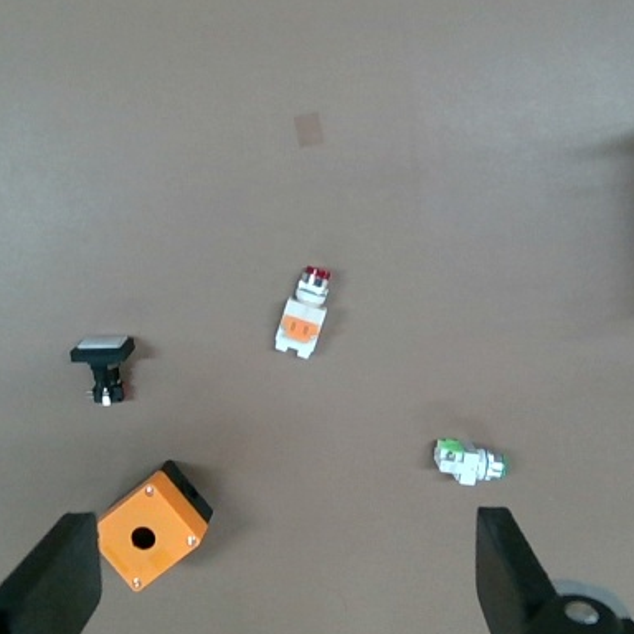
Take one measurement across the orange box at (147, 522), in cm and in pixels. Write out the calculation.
Physical span ≈ 7.6 cm
Edges: (126, 496), (180, 561)
Apparent span = √((180 − 126)² + (561 − 496)²) = 85 px
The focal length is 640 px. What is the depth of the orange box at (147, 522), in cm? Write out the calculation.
Distance = focal length × physical span / apparent span = 640 × 7.6 / 85 = 57.2 cm
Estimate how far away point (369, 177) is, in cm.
59.5
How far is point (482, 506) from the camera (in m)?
0.624
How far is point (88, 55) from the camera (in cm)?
58.6
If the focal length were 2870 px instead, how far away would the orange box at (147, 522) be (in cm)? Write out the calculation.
Distance = focal length × physical span / apparent span = 2870 × 7.6 / 85 = 256.6 cm
